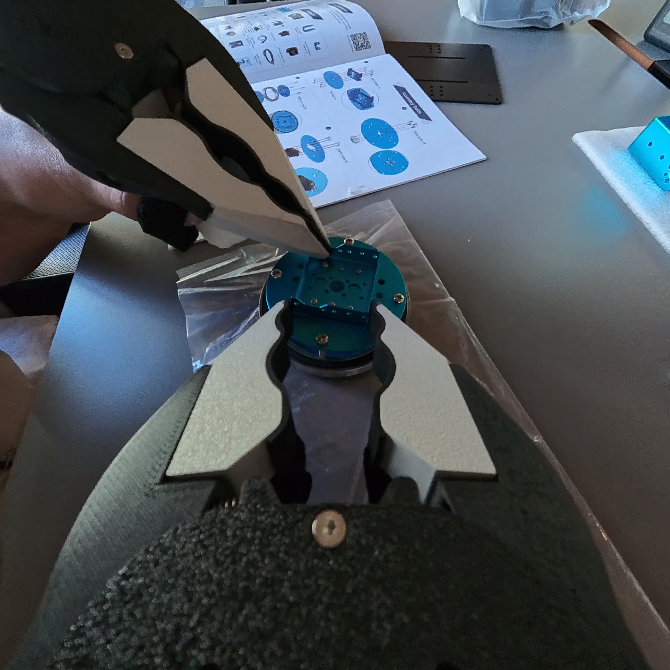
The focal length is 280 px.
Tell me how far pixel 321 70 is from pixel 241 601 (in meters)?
0.451

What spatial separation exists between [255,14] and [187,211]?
1.481 feet

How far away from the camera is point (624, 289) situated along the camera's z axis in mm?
195

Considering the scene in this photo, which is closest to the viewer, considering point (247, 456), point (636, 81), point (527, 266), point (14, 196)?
point (247, 456)

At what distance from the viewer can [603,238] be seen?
0.215 meters

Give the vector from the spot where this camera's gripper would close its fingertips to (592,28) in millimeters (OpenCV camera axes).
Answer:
(336, -384, 214)

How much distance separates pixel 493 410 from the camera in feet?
0.253

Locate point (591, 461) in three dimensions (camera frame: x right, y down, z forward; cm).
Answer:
(13.6, 6.7, 14.9)

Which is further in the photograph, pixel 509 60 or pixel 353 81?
pixel 509 60

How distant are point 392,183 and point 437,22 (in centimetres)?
33.4

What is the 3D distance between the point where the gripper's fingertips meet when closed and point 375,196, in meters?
0.140

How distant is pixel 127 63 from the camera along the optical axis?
0.113m

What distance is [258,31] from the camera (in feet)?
1.103

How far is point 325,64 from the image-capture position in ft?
1.086

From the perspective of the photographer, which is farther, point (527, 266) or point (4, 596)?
point (527, 266)

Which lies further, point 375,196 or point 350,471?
point 375,196

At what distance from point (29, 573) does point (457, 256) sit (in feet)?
0.992

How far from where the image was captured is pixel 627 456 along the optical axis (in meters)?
0.149

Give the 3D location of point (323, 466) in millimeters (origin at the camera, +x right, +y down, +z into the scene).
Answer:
(-6, 70, 150)

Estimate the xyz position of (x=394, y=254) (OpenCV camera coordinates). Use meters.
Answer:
(0.045, -0.060, 0.211)

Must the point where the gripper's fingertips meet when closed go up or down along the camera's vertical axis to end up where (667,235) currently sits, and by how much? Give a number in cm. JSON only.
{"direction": "up", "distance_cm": 5.9}

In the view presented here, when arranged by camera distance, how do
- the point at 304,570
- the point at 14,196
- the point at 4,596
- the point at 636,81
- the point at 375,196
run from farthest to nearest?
the point at 636,81, the point at 375,196, the point at 14,196, the point at 4,596, the point at 304,570

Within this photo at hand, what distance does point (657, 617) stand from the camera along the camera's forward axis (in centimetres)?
12.2

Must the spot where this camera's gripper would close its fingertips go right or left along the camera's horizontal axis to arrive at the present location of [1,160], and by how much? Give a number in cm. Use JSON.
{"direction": "left", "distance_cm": 16.6}

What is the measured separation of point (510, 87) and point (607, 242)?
22.4cm

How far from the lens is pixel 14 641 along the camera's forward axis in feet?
0.402

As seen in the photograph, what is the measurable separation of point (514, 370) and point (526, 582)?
152mm
